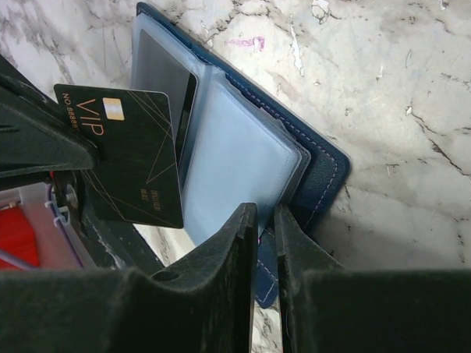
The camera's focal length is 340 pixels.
If a sideways scanning beam hits the black VIP credit card at (x=121, y=117) after the wallet at (x=284, y=156), is it travelling toward the right or left? Left.
Would moving the wallet at (x=284, y=156) a bit to the right, as the camera sees it, bring it sideways closer to the black VIP credit card at (x=121, y=117)? No.
